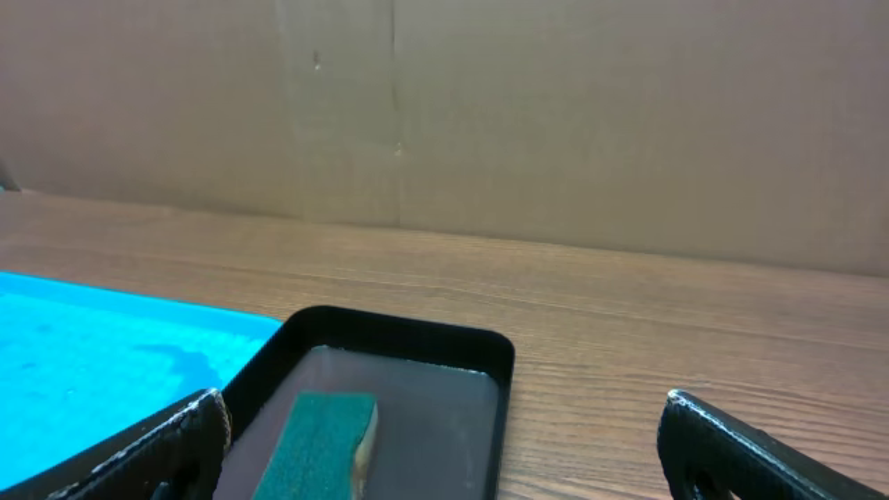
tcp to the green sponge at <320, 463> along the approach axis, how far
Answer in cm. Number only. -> 11.1
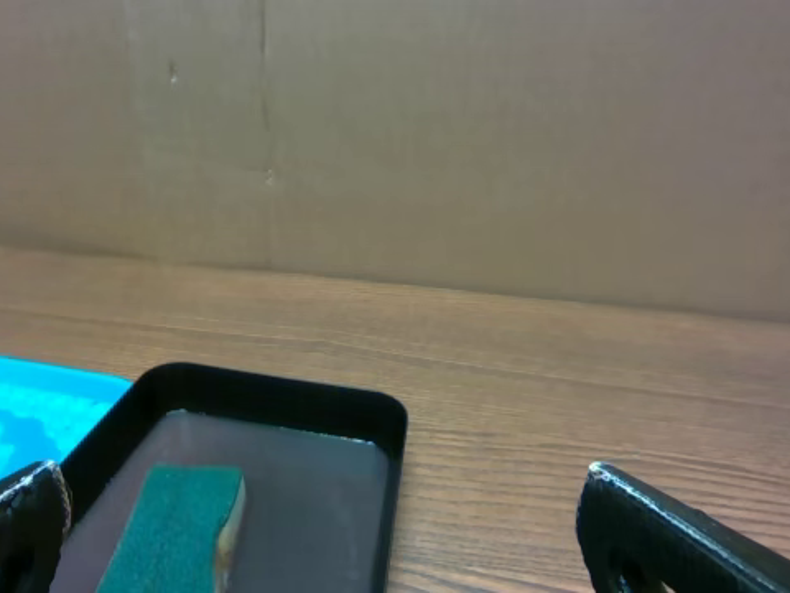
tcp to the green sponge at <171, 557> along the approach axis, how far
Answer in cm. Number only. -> 10.6
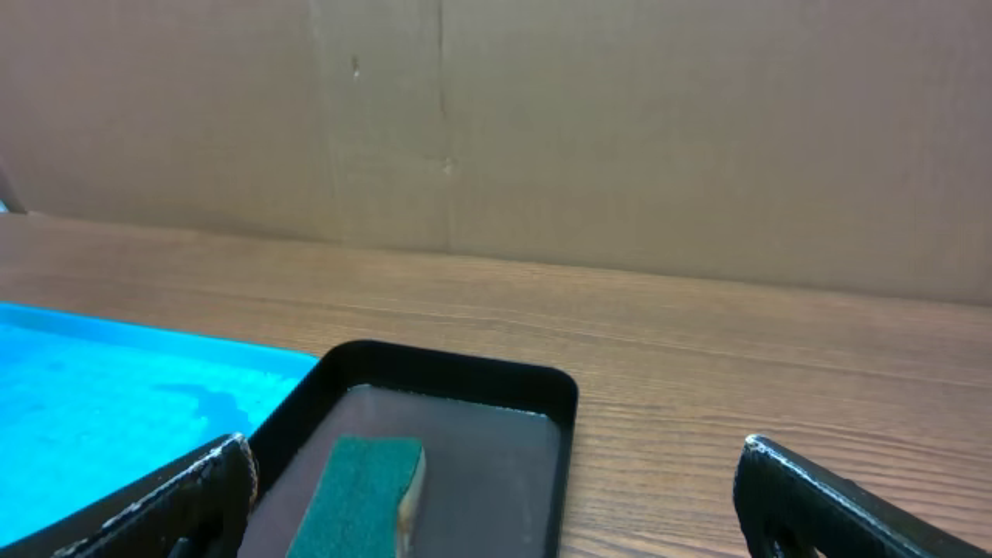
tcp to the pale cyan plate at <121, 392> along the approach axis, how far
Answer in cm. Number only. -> 24.0
